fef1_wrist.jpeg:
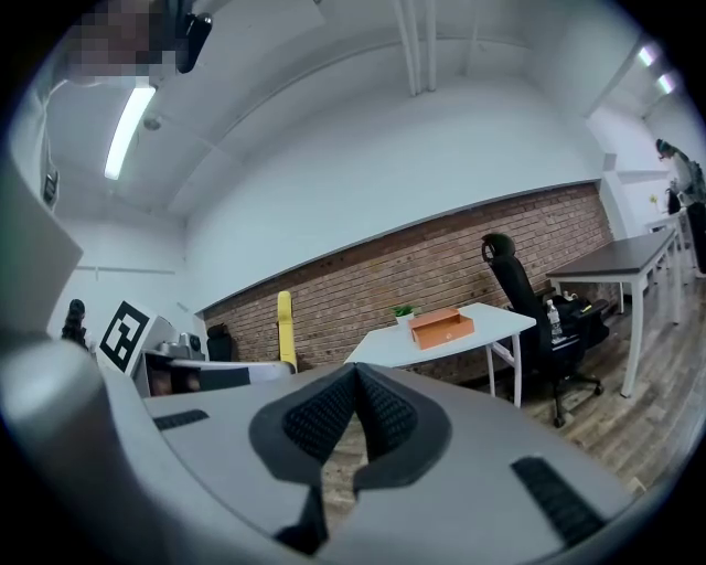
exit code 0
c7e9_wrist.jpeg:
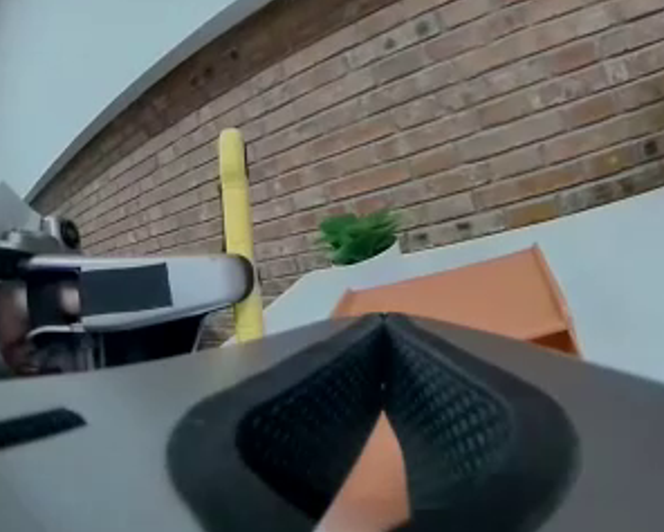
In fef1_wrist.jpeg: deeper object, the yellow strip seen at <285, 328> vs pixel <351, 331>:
Pixel <351, 331>
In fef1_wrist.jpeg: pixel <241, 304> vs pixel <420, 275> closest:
Pixel <420, 275>
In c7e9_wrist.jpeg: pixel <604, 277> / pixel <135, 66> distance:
4 ft
